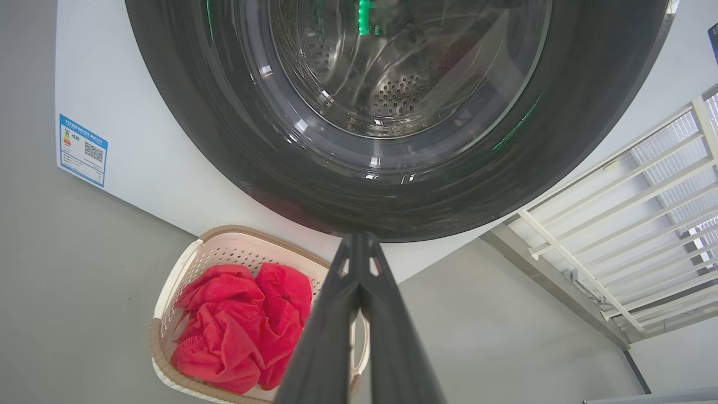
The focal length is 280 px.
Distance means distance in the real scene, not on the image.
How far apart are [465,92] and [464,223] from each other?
160 mm

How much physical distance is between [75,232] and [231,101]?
341 mm

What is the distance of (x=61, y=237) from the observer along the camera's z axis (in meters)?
0.37

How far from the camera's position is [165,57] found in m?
0.25

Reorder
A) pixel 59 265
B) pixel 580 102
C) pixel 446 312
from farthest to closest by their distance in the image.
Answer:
pixel 446 312
pixel 59 265
pixel 580 102

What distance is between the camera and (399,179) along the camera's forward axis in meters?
0.35

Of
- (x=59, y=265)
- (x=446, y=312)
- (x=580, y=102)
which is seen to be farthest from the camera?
(x=446, y=312)

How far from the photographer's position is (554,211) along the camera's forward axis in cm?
143.6

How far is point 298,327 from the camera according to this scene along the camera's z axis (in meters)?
0.42

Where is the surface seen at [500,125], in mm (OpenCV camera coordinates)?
(155, -76, 293)

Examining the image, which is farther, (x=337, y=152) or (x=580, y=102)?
(x=337, y=152)

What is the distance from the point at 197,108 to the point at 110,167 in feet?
0.76

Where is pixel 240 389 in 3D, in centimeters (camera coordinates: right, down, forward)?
(-13.0, 21.5, 29.4)

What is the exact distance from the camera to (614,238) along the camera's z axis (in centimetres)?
145.1

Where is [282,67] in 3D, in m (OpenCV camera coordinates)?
(-0.087, -0.147, 0.309)

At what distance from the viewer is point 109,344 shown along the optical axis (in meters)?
0.33

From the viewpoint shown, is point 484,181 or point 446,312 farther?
point 446,312

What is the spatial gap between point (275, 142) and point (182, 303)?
25.5cm

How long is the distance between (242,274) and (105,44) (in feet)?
1.06

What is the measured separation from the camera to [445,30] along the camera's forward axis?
28.2 centimetres

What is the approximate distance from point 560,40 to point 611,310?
2.40 metres

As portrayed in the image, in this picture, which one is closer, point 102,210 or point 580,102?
point 580,102

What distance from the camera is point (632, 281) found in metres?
1.63
